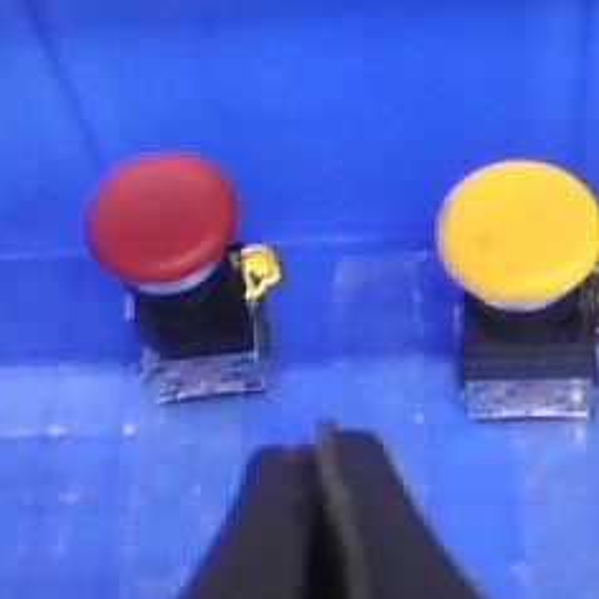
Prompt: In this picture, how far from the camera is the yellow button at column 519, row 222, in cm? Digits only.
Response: 29.5

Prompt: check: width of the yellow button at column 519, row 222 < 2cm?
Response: No.

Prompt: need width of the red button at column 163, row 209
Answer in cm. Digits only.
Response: 3.7

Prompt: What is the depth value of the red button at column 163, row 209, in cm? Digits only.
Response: 31.1

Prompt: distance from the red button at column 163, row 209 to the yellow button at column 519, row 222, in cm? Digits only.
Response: 8.7

